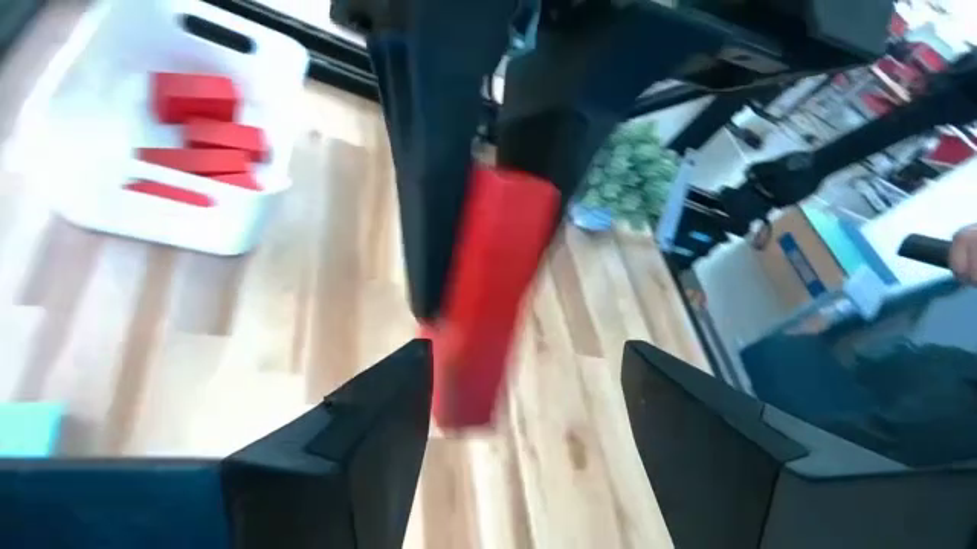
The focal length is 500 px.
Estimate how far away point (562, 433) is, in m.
0.444
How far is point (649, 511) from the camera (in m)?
0.444
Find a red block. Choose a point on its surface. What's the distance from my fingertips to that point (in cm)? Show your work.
Where the fingertips would meet: pixel (537, 365), depth ≈ 11.0 cm
Red block: pixel (191, 96), depth ≈ 40.2 cm
Forward = object depth − fingertip depth = 40.2 − 11.0 = 29.2 cm
Right of the fingertips ≈ -25.6 cm
Down from the fingertips ≈ -16.9 cm
Total distance = √(forward² + right² + down²) = √(29.2² + (-25.6)² + (-16.9)²) = 42.4 cm
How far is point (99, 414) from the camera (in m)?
0.279
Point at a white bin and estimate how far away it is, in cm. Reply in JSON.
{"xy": [72, 151], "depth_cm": 28.3}
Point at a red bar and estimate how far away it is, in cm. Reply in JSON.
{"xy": [194, 160], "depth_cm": 38.6}
